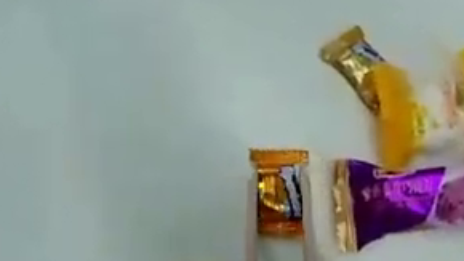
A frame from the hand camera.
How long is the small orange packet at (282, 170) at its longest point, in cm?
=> That's around 4 cm.
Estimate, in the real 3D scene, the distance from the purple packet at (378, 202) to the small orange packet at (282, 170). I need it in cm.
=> The distance is about 4 cm.
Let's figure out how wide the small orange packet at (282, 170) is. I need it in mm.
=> Just about 20 mm.
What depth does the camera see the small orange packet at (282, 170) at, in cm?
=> 15 cm or so.
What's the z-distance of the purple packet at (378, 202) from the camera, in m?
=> Approximately 0.14 m.
